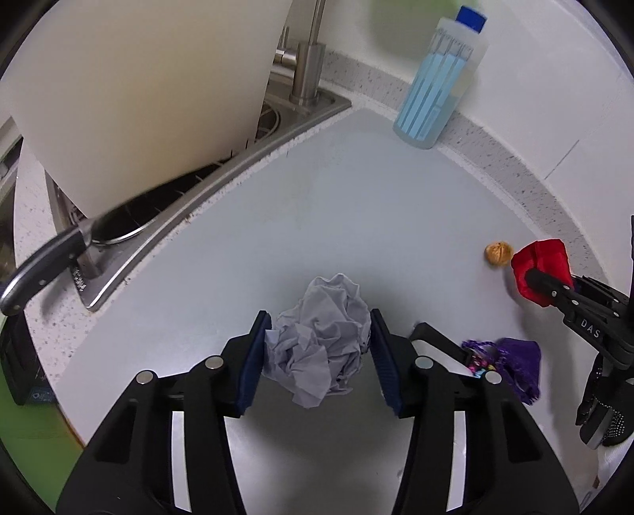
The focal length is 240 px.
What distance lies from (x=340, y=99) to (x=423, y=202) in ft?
0.660

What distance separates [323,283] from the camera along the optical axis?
0.382 ft

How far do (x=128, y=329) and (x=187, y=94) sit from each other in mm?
190

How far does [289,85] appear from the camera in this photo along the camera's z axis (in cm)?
31.1

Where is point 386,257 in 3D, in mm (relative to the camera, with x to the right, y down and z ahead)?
(58, 1, 194)

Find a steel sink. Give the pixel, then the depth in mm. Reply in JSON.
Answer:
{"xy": [221, 174], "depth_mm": 200}

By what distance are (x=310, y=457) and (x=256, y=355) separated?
9.8 cm

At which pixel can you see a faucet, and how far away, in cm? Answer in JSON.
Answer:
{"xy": [306, 67], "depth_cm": 24.3}

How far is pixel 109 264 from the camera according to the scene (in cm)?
14.7

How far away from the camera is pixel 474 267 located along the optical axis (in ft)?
0.679

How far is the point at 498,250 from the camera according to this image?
0.663 feet

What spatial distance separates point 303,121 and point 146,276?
23.4 centimetres

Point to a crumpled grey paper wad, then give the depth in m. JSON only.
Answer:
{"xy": [317, 336], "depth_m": 0.092}

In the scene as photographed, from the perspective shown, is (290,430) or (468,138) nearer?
(290,430)

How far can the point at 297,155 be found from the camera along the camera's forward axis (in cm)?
23.4

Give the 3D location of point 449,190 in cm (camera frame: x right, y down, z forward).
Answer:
(16.1, -8.0, 25.4)

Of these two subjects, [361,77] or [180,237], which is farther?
[361,77]

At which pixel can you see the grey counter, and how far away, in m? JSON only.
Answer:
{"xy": [336, 205], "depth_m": 0.211}

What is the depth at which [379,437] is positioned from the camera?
0.128 metres

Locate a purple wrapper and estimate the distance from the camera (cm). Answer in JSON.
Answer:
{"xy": [511, 366], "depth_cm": 12.8}

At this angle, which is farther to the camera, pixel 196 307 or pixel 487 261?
pixel 487 261

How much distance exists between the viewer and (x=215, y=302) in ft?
0.509

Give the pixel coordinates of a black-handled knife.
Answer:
(44, 273)
